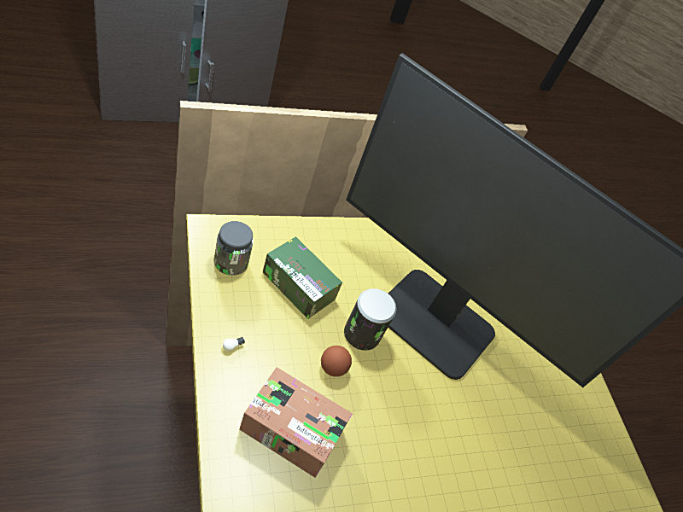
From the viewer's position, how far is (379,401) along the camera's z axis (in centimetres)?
117.3

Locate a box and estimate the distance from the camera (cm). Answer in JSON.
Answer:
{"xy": [294, 421], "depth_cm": 103.6}

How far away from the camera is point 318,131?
1.49m

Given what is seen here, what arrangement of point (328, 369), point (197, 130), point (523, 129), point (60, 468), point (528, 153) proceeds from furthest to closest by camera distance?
point (60, 468) → point (523, 129) → point (197, 130) → point (328, 369) → point (528, 153)

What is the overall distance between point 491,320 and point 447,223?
31.6 centimetres

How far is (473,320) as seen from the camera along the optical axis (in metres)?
1.33

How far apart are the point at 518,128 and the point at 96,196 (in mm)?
1628

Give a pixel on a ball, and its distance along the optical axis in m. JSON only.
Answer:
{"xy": [335, 361], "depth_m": 1.142}

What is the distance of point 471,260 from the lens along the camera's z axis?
114.8 centimetres

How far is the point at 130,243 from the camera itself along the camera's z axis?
2.37 metres

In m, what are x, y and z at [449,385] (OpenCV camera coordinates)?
(0.207, 0.248, 1.230)

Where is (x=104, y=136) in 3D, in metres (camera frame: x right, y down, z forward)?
(-0.981, -0.497, 2.661)

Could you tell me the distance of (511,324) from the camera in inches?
46.03

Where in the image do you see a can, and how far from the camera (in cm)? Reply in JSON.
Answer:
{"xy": [370, 319], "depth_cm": 114.7}

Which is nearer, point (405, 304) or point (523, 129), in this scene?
point (405, 304)

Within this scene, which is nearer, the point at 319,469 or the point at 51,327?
the point at 319,469

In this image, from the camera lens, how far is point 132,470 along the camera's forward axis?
1.90 metres

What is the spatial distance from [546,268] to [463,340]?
0.971 ft

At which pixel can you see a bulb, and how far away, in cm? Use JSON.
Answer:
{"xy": [232, 343], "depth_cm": 114.9}

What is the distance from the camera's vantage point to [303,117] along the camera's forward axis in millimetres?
1445

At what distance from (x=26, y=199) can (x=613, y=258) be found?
2.13m
